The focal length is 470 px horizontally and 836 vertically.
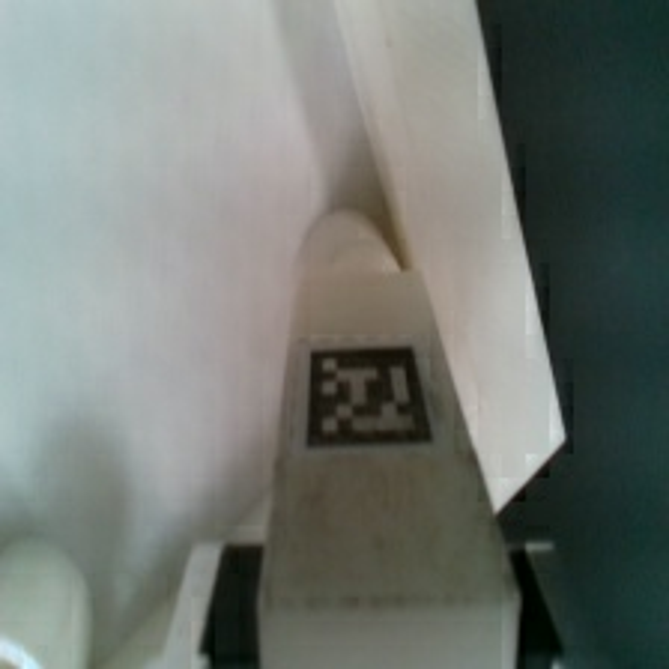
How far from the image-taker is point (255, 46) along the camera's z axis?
5.23 inches

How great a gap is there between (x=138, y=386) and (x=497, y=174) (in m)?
0.110

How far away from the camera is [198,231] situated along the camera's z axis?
0.461 ft

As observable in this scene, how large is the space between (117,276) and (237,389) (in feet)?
0.131

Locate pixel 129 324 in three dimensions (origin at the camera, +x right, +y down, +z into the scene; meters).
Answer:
(-0.063, -0.001, 0.143)

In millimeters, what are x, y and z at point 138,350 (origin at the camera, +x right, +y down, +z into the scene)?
(-61, 4, 145)

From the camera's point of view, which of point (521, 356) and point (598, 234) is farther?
point (598, 234)

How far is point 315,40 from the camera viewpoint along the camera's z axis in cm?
13.4

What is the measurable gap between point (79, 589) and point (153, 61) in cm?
9.9

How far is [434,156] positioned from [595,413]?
9.6cm

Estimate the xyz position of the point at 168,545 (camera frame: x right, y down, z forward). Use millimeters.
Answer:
(-57, 40, 158)

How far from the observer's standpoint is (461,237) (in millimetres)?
121

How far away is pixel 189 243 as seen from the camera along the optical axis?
0.141m

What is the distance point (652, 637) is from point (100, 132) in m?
0.229

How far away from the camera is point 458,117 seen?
0.115 metres

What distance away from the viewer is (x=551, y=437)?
136 millimetres

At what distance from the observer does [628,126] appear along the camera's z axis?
0.152 metres

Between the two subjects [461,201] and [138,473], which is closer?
[461,201]

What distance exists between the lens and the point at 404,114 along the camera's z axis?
0.115 meters

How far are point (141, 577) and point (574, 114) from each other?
16.4cm
